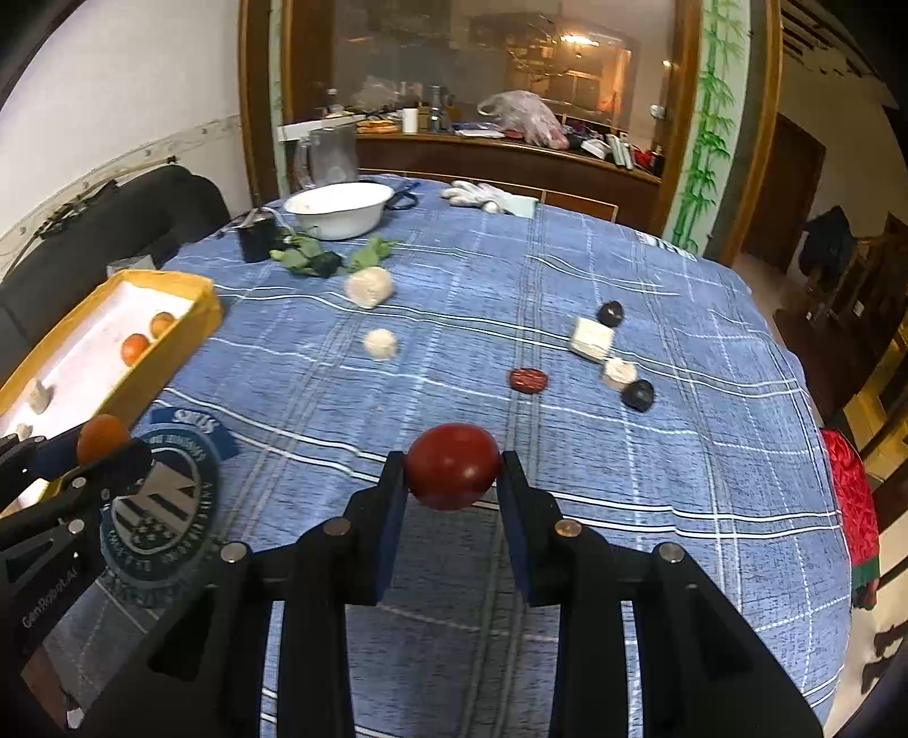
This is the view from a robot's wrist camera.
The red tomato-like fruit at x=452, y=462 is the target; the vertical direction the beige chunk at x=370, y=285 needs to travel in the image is down.
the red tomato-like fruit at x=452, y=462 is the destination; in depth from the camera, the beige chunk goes closer
